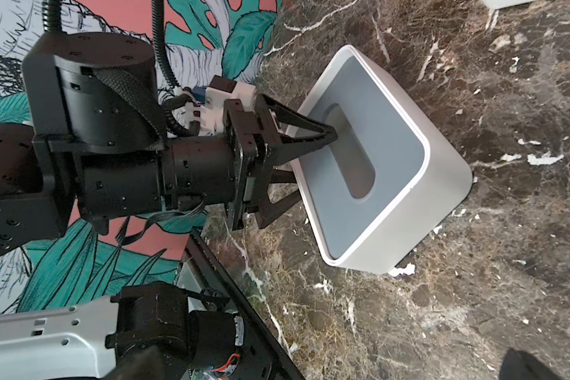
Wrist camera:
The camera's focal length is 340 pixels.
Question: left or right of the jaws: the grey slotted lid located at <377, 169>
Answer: I'd say right.

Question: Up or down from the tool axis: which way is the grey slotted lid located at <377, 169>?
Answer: It's down.

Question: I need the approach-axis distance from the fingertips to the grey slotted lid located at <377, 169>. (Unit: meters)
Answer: Something like 0.172 meters.

